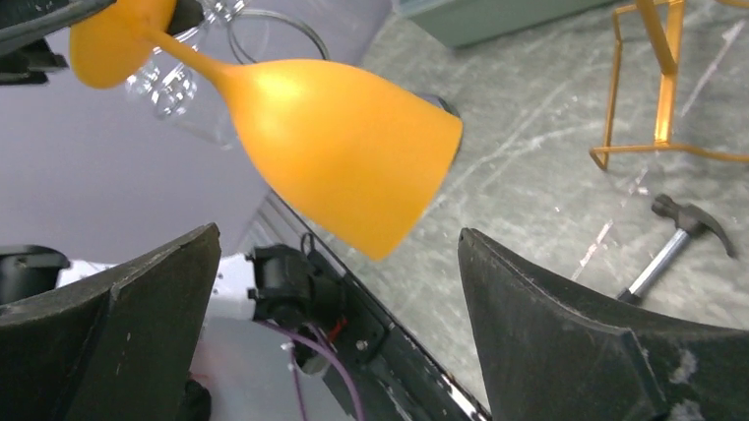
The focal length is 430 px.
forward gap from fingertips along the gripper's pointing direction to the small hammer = 0.115 m.
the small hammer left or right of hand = Right.
